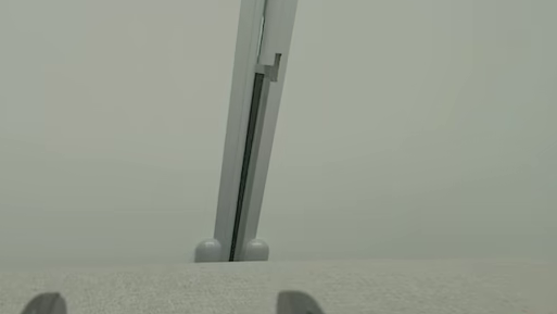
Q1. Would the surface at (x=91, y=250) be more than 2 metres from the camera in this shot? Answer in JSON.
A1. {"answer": false}

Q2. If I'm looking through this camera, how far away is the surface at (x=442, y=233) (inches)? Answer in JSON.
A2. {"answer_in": 36.4}

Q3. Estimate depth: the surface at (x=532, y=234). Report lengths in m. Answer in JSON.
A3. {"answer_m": 0.987}

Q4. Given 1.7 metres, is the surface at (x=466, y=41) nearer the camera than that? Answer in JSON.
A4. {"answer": true}

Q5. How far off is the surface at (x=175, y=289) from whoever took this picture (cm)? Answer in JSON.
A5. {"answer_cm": 39.6}

